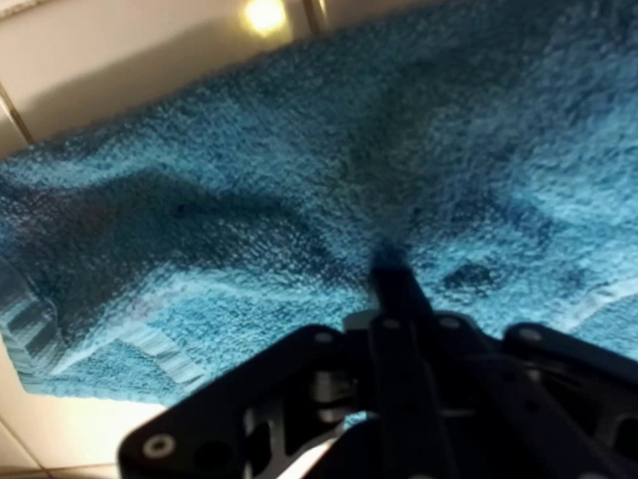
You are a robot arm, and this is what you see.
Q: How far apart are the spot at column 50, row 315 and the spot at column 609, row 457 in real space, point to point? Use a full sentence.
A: As the crow flies, the spot at column 50, row 315 to the spot at column 609, row 457 is 16.7 cm.
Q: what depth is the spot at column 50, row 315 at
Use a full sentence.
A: From where the picture was taken, the spot at column 50, row 315 is about 16.9 cm away.
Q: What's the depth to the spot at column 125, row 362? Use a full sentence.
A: The camera is separated from the spot at column 125, row 362 by 19.3 cm.
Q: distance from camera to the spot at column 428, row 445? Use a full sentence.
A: Seen from the camera, the spot at column 428, row 445 lies at a depth of 7.7 cm.
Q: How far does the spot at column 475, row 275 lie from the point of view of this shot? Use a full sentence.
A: The spot at column 475, row 275 has a depth from the camera of 16.0 cm.
